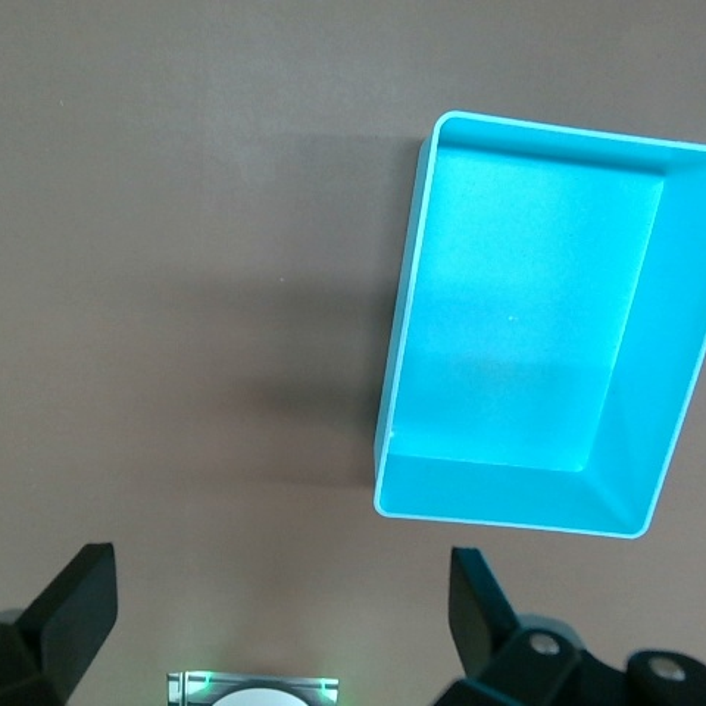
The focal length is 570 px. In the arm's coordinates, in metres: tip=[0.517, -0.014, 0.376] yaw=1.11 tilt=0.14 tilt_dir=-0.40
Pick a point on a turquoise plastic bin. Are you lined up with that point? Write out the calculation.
Turquoise plastic bin: pixel (568, 256)
Spot straight below the gripper: (305, 314)
Offset right in the picture ≈ 0.241 m
Offset up in the picture ≈ 0.050 m
Picture right, in the arm's axes = (cos(yaw), sin(yaw)) = (cos(1.11), sin(1.11)) = (0.445, 0.896)
Picture up, in the arm's axes = (-sin(yaw), cos(yaw)) = (-0.896, 0.445)
Move = offset right × picture right + offset up × picture up = 0.241 × (0.445, 0.896) + 0.050 × (-0.896, 0.445) = (0.062, 0.238) m
Goal = tip + move = (0.517, -0.014) + (0.062, 0.238) = (0.579, 0.224) m
Length of the move = √(0.062² + 0.238²) = 0.246 m
Lined up (within 0.02 m)? 0.246 ≥ 0.02, so no
